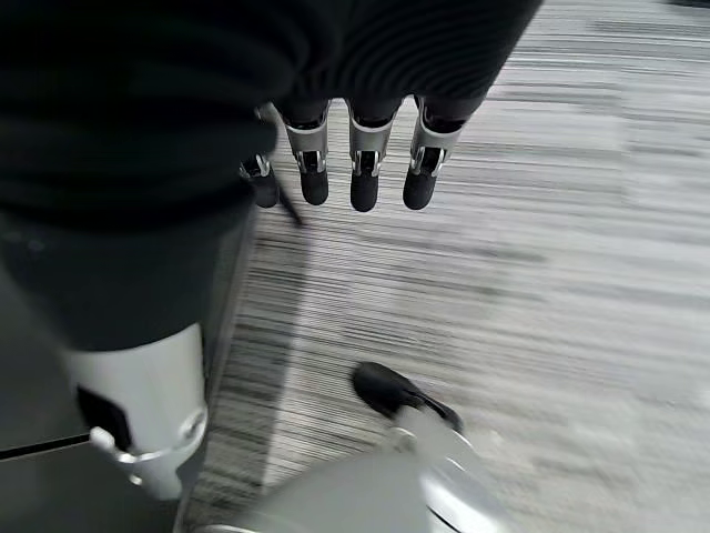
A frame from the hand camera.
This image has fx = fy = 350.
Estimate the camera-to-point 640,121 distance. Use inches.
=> 25.6 inches
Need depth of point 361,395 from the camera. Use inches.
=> 23.4 inches
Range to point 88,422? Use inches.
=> 3.0 inches
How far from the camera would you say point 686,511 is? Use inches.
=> 19.3 inches
